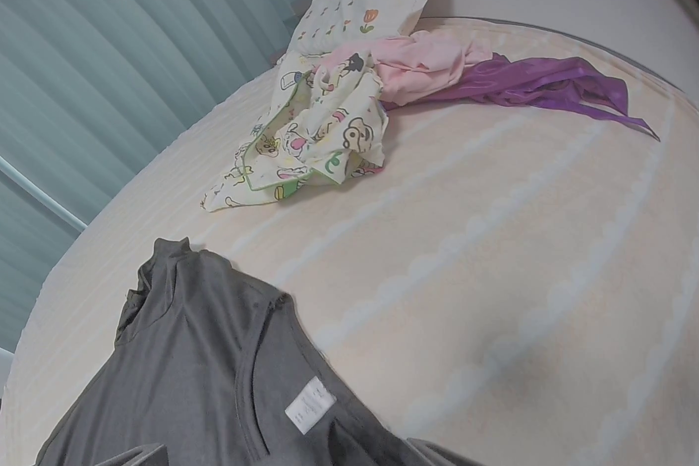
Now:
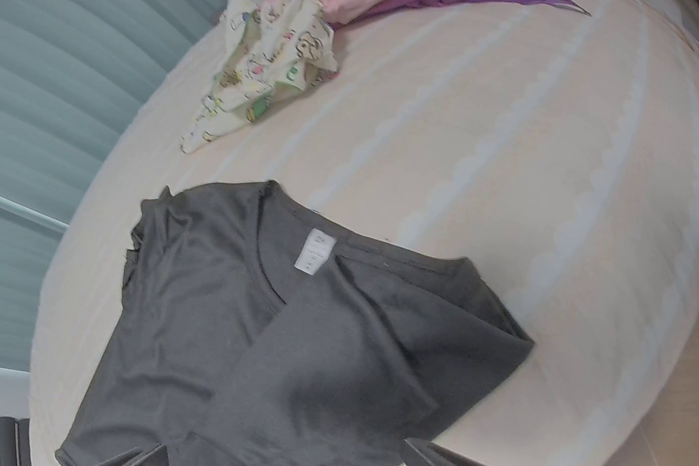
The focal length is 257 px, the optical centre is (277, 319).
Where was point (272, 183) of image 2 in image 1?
[285, 297]
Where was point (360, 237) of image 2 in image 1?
[361, 406]
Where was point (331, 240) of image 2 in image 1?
[330, 398]
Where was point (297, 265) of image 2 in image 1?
[288, 412]
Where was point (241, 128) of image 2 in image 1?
[266, 204]
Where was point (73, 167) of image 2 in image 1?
[105, 171]
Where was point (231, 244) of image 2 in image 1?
[224, 354]
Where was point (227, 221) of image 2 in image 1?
[226, 323]
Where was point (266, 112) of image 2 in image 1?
[297, 194]
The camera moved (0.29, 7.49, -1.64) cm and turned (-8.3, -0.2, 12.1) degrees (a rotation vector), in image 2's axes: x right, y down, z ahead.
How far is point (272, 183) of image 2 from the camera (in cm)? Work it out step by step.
In image 1: (285, 297)
Lens distortion: too large to triangulate
Depth by eye ≈ 21.5 cm
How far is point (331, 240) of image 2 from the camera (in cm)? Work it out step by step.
In image 1: (330, 398)
Lens distortion: small
With the camera's turn undone = (330, 398) rotated by (8.3, 0.2, -12.1) degrees = (340, 347)
Parallax in y = 347 - 240 = 107 px
Pixels from centre = 347 - 319 = 28 px
Depth = (focal length * move down - pixels from centre * move ahead) / parallax = (257 * 7.49 - 28 * (-1.64)) / 107 = (1924.93 - (-45.92)) / 107 = 1970.85 / 107 = 18.4 cm
